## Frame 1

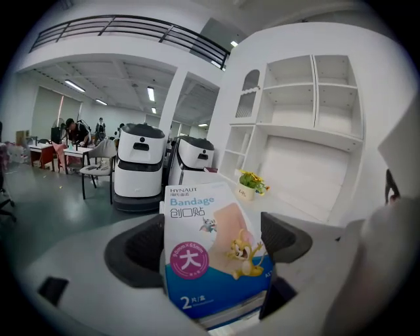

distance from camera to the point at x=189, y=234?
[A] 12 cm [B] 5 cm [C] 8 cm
[C] 8 cm
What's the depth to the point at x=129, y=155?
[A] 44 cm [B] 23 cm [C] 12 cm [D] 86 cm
[D] 86 cm
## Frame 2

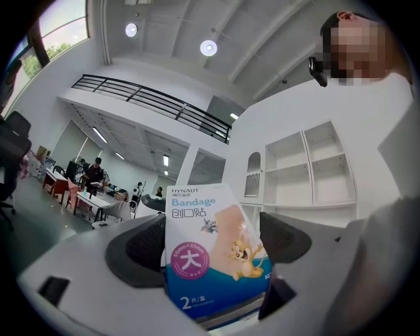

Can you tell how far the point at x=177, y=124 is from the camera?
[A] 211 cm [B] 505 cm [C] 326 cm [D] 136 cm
[A] 211 cm
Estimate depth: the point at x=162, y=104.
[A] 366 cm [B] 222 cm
[B] 222 cm
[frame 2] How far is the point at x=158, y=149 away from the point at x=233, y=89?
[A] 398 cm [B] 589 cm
[A] 398 cm
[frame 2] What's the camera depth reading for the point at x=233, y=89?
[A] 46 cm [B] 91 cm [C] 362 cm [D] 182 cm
[C] 362 cm
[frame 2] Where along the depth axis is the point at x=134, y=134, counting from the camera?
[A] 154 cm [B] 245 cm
[B] 245 cm
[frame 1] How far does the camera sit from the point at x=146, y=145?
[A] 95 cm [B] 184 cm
[A] 95 cm
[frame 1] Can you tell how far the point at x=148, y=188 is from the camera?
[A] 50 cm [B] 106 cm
[B] 106 cm
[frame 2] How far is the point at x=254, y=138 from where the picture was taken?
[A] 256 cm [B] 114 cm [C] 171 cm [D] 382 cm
[C] 171 cm
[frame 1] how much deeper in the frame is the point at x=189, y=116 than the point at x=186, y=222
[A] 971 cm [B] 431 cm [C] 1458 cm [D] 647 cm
[B] 431 cm
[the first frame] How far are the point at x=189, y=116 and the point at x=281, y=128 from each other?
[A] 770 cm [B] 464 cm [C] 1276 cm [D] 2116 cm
[B] 464 cm
